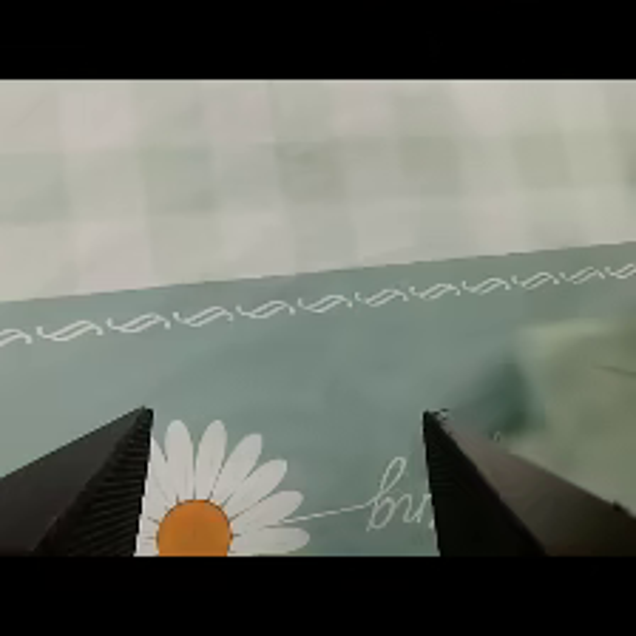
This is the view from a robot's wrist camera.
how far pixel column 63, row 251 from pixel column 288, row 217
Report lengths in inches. 4.8 inches.
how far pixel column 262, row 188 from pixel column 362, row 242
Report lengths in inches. 2.5 inches.
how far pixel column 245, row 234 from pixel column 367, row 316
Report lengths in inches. 3.3 inches.
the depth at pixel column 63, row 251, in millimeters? 349 millimeters.
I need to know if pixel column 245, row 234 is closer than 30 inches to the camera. Yep.
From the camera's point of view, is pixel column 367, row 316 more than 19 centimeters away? Yep.
